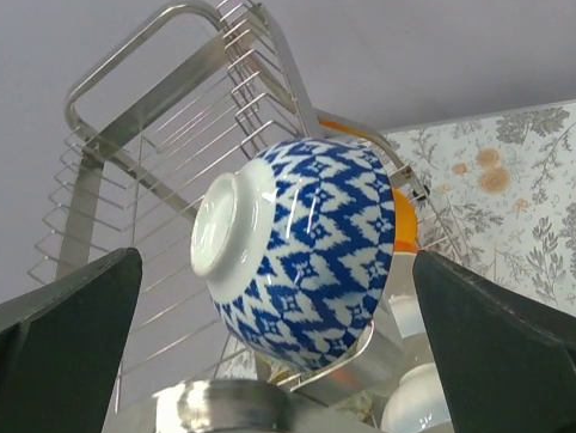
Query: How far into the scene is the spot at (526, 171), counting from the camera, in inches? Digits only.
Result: 23.5
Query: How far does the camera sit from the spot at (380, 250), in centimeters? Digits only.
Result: 18.6
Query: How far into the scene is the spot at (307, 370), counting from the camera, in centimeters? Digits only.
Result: 20.5
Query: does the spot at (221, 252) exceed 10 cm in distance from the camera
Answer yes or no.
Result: Yes.
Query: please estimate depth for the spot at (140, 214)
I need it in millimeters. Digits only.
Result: 648
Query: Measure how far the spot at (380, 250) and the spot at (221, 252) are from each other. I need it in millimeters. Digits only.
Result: 64
